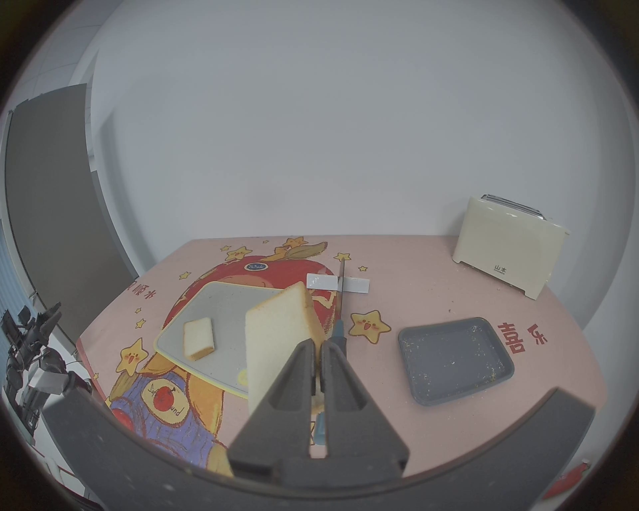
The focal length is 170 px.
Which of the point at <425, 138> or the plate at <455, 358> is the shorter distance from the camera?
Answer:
the plate at <455, 358>
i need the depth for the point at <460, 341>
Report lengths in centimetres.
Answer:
around 18.9 cm
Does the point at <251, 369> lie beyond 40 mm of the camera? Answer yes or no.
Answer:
yes
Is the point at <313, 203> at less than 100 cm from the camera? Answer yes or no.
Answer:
yes
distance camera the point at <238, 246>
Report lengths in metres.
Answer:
around 0.532 m
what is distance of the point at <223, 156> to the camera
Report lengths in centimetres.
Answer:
around 45.5 cm
